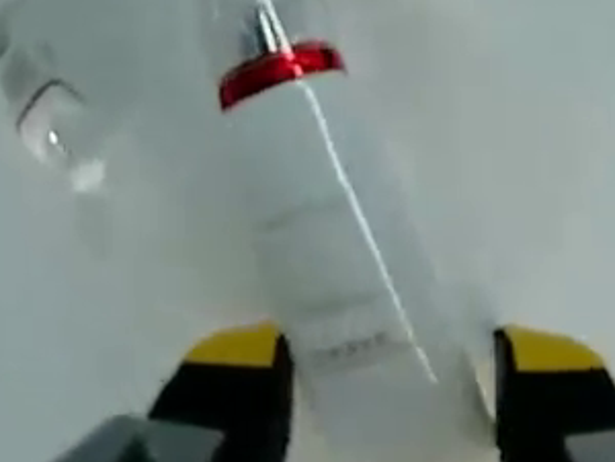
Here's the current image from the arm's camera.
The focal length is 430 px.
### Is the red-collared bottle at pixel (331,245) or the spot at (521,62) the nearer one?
The red-collared bottle at pixel (331,245).

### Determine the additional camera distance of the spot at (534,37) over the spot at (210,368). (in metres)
0.038 metres.

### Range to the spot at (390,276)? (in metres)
0.100 metres.

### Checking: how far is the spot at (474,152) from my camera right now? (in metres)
0.133 metres.

